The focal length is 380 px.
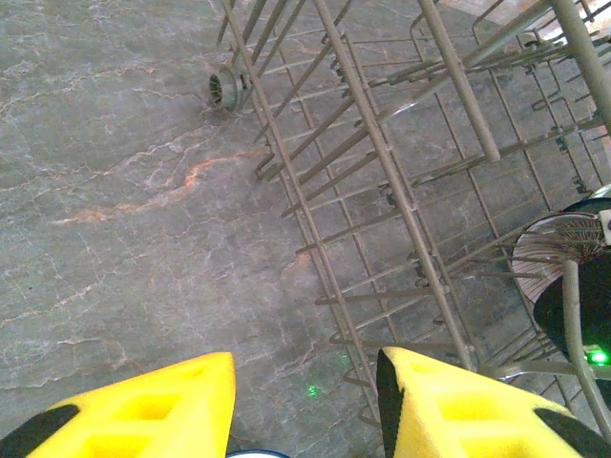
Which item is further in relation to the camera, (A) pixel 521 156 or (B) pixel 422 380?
(A) pixel 521 156

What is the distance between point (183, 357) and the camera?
0.863 ft

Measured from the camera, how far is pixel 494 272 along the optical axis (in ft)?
1.352

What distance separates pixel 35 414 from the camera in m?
0.221

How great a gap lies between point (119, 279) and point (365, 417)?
0.724 ft

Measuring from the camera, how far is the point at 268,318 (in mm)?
296

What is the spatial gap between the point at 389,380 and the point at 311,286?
0.239 meters

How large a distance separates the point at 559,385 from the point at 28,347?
500 mm

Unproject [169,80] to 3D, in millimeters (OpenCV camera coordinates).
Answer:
(-109, -124, 310)

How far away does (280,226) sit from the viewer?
32.0 cm

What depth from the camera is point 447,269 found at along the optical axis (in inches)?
15.31

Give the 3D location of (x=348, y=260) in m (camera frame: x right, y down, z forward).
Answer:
(0.043, 0.028, 0.341)

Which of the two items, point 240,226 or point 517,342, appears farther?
point 517,342

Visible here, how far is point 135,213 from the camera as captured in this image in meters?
0.273

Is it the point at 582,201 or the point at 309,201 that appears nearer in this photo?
the point at 309,201

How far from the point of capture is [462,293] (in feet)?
1.282

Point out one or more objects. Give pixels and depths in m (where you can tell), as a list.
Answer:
- table (115, 191): 0.271 m
- rack (381, 172)

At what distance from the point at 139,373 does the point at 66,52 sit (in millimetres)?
242
